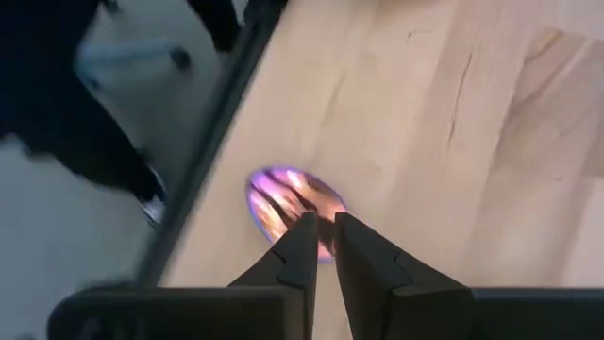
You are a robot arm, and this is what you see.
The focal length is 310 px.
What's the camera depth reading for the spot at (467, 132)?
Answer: 176 mm.
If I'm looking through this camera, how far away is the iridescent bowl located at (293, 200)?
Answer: 160 mm.
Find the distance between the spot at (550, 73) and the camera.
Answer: 176 mm.
